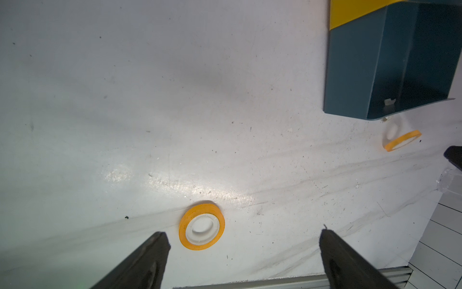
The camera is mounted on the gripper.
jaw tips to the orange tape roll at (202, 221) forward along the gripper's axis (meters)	0.08
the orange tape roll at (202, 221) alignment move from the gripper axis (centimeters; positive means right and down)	-4, 8
